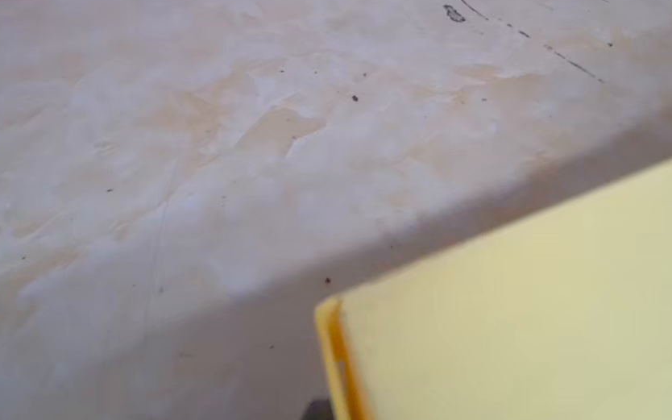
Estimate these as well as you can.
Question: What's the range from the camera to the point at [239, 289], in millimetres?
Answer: It's roughly 207 millimetres from the lens.

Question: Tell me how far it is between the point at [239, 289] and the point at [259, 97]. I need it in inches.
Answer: Best guess: 4.3 inches.

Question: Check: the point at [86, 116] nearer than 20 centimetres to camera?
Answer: No.

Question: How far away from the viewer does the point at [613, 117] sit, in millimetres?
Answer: It's 261 millimetres away.

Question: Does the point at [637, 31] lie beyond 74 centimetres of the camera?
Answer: No.

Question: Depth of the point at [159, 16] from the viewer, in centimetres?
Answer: Close to 33.3 centimetres.

